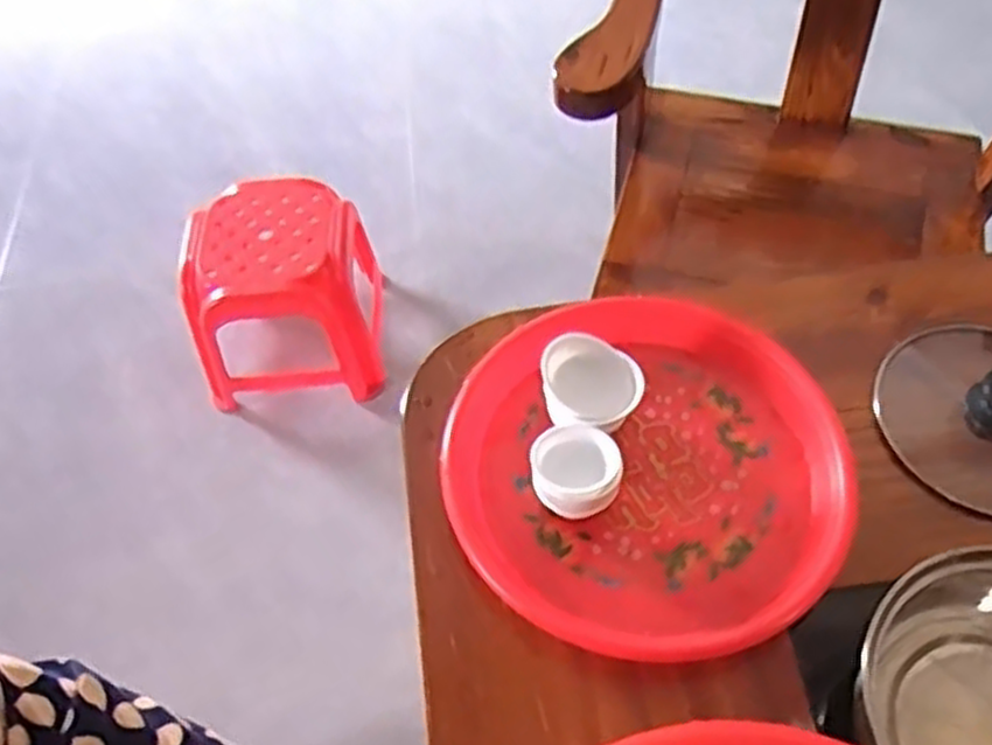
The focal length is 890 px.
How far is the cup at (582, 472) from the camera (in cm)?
56.1
